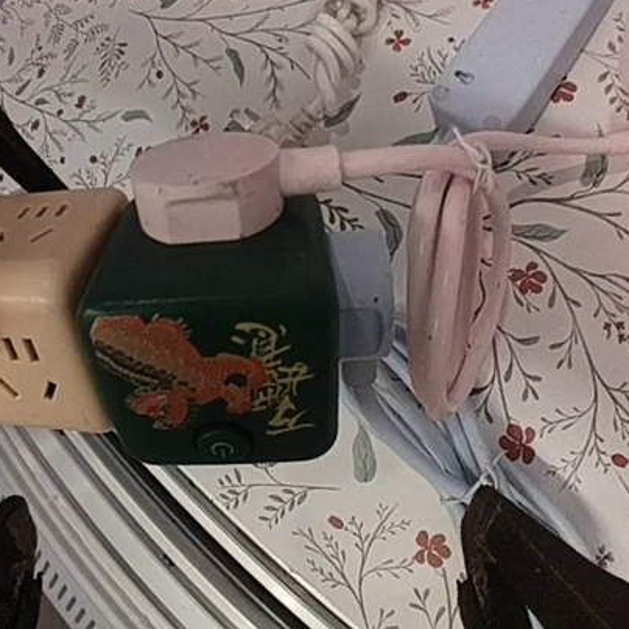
Prompt: If you push the beige cube adapter toward the centre of the photo, on which side of it are you, right or left?
Response: left

Prompt: If the gripper must avoid moving toward the light blue power strip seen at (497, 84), should it shift left or right in the camera image?
Response: left

Prompt: After a quarter turn to the right, which edge would the beige cube adapter be closer to, the top or bottom?
Response: top

Prompt: From the camera's viewpoint, would 'go left of the dark green socket cube seen at (214, 338)' be a good hint for finding the light blue power strip?
Response: no

Prompt: Rotating the picture 90 degrees counterclockwise, which would sit farther left, the dark green socket cube seen at (214, 338) or the light blue power strip?
Response: the light blue power strip

Prompt: Suppose one were moved onto the camera's line of sight to the other, both keeping their distances. Which of the light blue power strip or the beige cube adapter would do the blocking?
Response: the beige cube adapter

